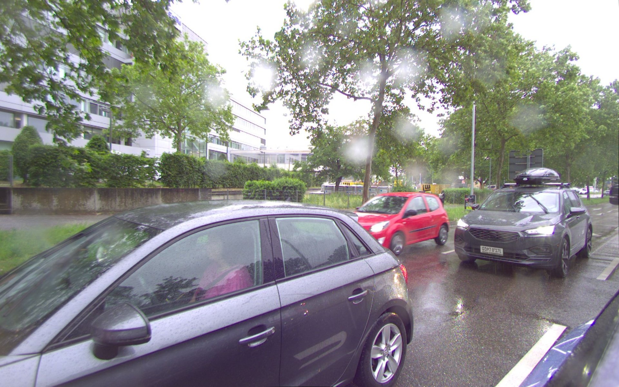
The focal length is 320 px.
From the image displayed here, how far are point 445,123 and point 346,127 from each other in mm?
12145

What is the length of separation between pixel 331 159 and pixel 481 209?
26229mm

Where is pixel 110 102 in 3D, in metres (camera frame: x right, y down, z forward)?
(-5.06, -2.19, 8.32)

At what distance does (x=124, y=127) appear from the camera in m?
27.4

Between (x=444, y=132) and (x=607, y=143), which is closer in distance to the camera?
(x=444, y=132)

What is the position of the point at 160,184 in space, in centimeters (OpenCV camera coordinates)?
(-769, -27, 1700)

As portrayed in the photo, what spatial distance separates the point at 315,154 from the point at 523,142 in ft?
59.7

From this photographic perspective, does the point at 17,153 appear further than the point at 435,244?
Yes

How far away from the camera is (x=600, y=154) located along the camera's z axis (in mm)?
41599

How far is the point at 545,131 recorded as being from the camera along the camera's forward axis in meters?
23.4

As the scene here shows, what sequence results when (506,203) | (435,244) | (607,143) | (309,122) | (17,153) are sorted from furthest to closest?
(607,143) > (17,153) > (309,122) > (435,244) > (506,203)

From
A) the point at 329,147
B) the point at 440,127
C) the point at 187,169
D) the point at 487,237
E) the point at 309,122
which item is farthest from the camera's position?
the point at 329,147

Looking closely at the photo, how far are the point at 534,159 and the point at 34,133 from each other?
117 ft

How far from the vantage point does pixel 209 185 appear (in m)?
21.5

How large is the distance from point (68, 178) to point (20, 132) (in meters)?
2.84

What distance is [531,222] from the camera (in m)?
5.70

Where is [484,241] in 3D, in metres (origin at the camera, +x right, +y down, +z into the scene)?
(3.37, 0.94, 6.02)

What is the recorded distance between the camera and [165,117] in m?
30.7

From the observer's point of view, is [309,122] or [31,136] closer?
[309,122]

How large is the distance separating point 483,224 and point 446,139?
22.7 metres

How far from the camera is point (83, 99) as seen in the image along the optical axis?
7.80 metres

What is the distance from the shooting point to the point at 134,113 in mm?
27388

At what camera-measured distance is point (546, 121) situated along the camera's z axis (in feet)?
71.9
